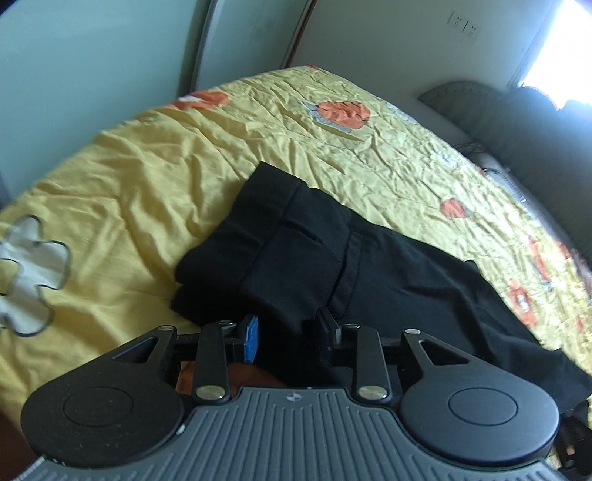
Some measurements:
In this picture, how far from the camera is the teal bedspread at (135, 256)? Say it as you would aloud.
not found

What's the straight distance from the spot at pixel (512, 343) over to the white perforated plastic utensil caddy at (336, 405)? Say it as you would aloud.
not in this picture

Where in the image can you see a wrinkled yellow bedspread?
(155, 177)

If I'm looking through this camera, how far away is the spot at pixel (99, 120)? Say it as you would aloud.
fifty-five centimetres

